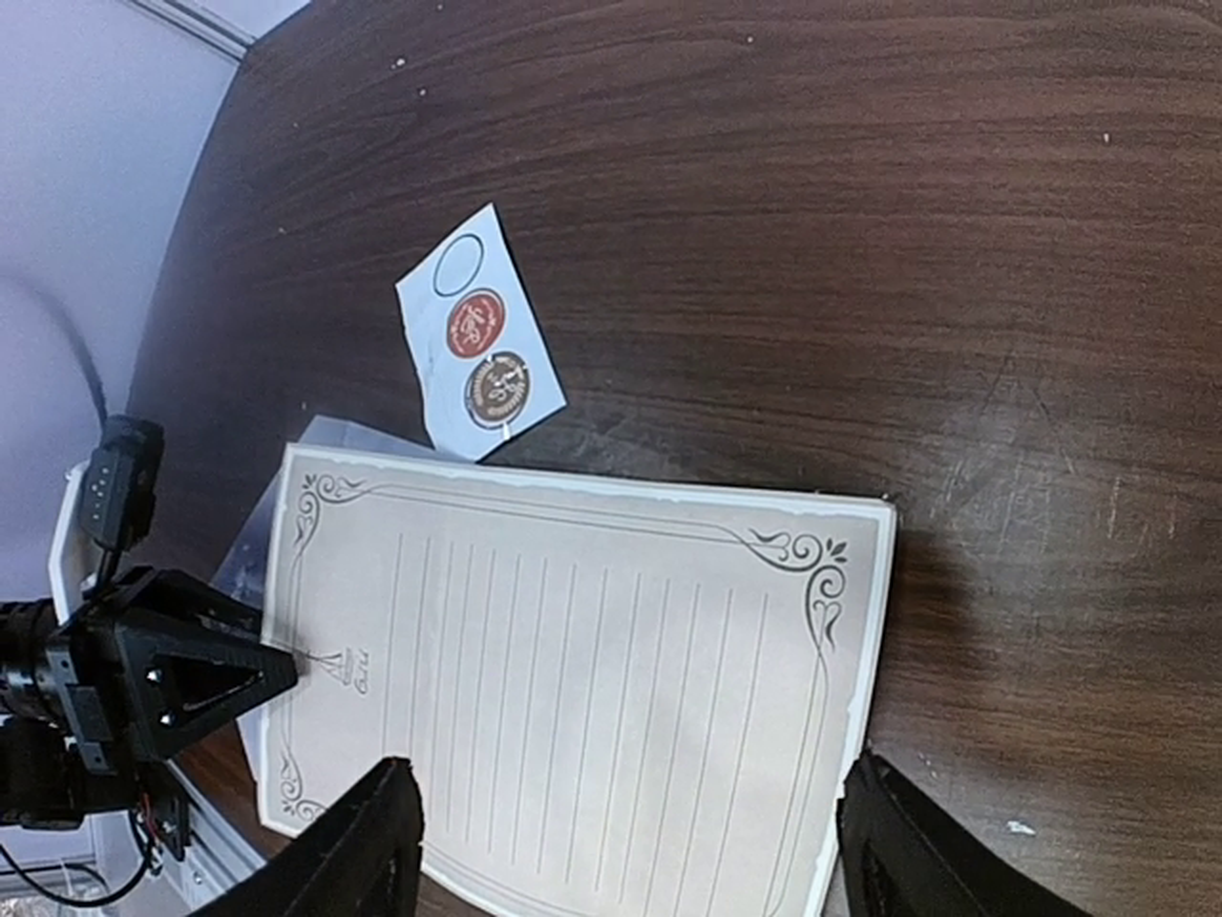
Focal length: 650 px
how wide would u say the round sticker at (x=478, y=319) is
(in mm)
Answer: 32
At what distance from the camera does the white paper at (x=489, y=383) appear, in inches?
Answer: 10.4
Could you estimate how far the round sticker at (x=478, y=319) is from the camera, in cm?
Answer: 27.4
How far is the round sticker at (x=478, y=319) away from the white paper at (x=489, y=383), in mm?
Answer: 31
